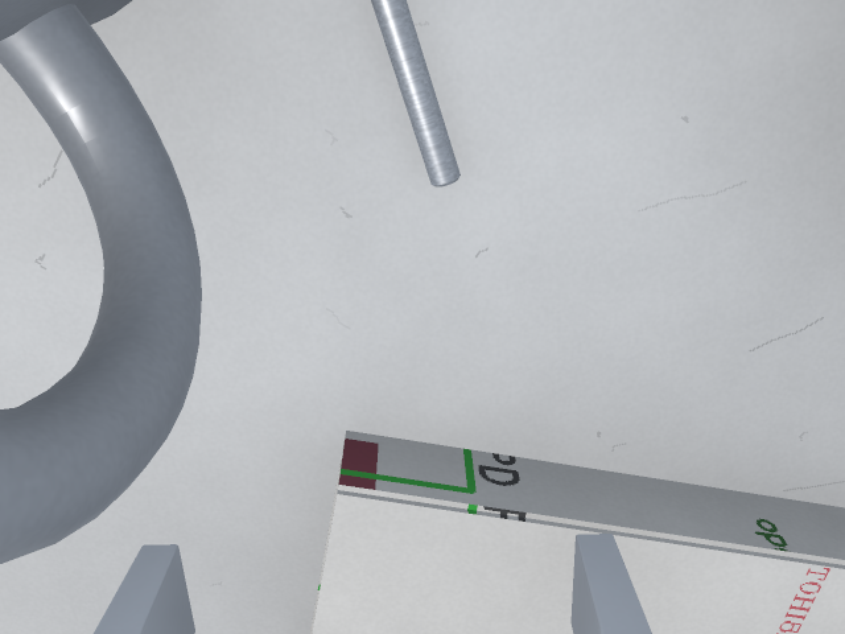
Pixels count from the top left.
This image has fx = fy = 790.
Input: For pixel (x=514, y=12), what's the left/right correction for the gripper (millimetres)? A rough figure will do. Leave out the unit. Positive means left.
Output: -19
Input: For pixel (x=3, y=246), what's the left/right correction for the gripper (millimetres)? A rough figure will do. Leave out the unit. Count left as positive.
Output: 57
Input: For pixel (x=229, y=31), what's the left/right correction for the gripper (millimetres)? A rough figure will do. Leave out the unit. Use signs: + is left.
Output: 20
Input: Self-check: in my camera frame, up or down to aim at pixel (x=514, y=12)?
Output: up
Input: Camera-to-pixel (x=229, y=31) range (millimetres)? A rough figure will do. Leave out the unit.
Output: 107
Input: Which vertical way does the arm shift, in its camera's picture, to aim straight at pixel (x=229, y=31)?
Output: up
Input: From the tips of the fingers, how far forward along the approach axis is pixel (x=514, y=12) (millimetres)? A rough figure will do. Leave out the unit.
Output: 22
